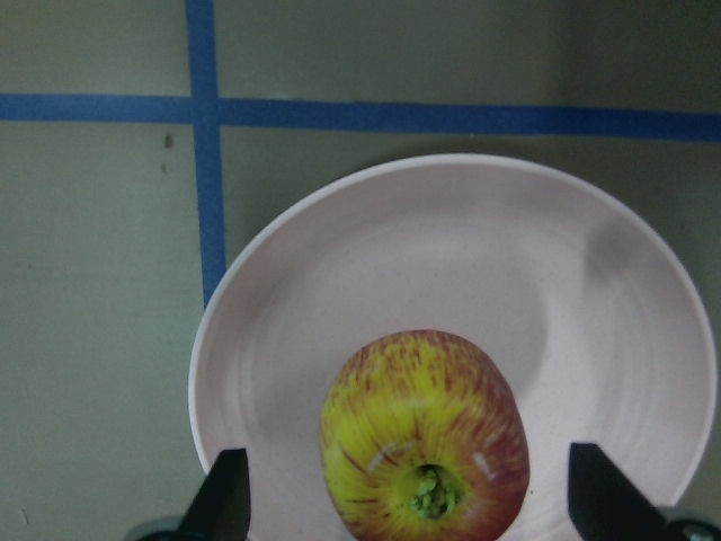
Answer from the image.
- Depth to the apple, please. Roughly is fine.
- 15 centimetres
